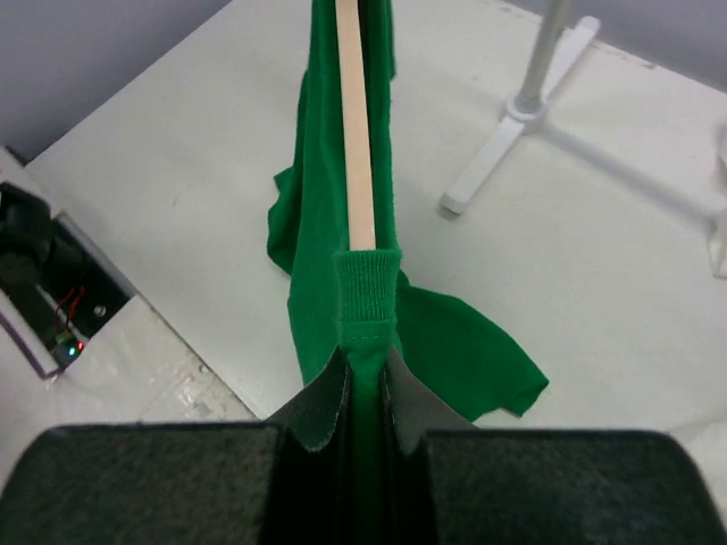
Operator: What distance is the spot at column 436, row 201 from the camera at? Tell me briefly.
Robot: The spot at column 436, row 201 lies at roughly 22.7 inches from the camera.
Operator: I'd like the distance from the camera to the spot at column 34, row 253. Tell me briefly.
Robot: From the viewpoint of this photo, the spot at column 34, row 253 is 19.0 inches away.
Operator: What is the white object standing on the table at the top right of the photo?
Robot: A stand with a pole and flat feet
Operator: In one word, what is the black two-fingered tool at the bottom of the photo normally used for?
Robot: Gripping
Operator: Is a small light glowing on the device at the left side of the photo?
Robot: Yes, a small green light is glowing there.
